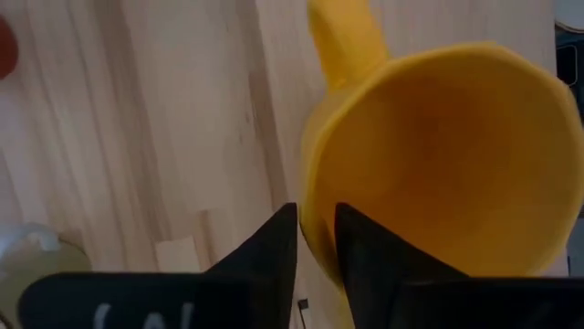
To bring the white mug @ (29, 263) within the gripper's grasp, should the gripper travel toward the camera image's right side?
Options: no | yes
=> no
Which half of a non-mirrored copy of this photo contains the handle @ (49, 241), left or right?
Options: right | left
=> left
